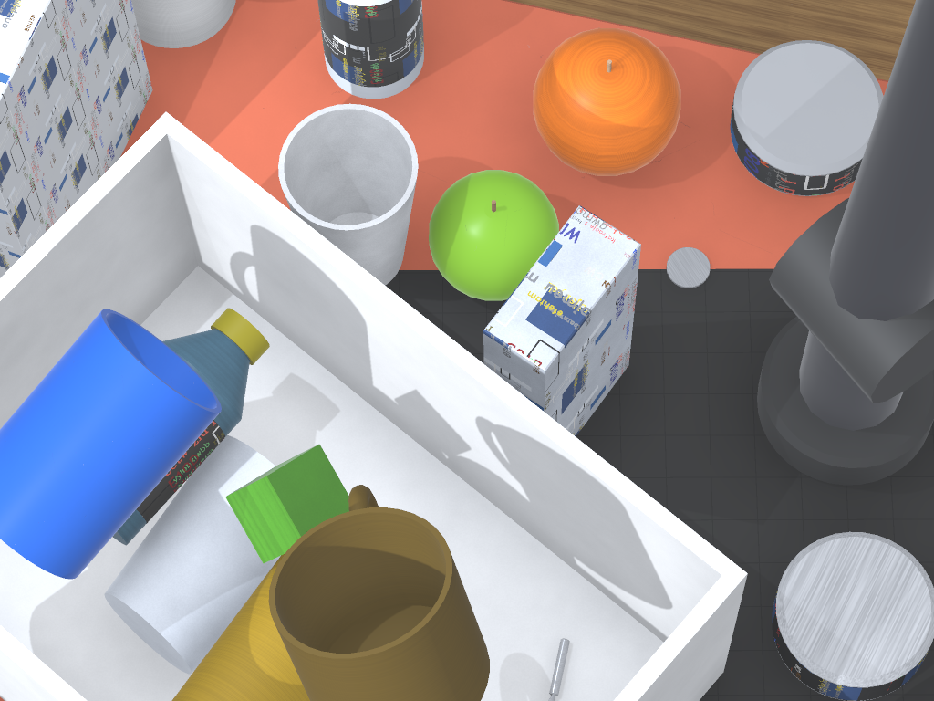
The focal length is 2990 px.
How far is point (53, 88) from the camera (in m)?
1.545
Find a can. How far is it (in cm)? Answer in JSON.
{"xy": [804, 117], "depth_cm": 167.0}
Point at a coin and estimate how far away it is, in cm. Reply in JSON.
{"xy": [688, 267], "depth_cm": 167.1}
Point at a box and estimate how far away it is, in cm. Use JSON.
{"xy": [569, 321], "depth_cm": 148.3}
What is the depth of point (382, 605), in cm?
146.9
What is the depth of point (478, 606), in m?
1.597
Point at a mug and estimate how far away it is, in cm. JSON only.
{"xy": [372, 604], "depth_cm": 146.7}
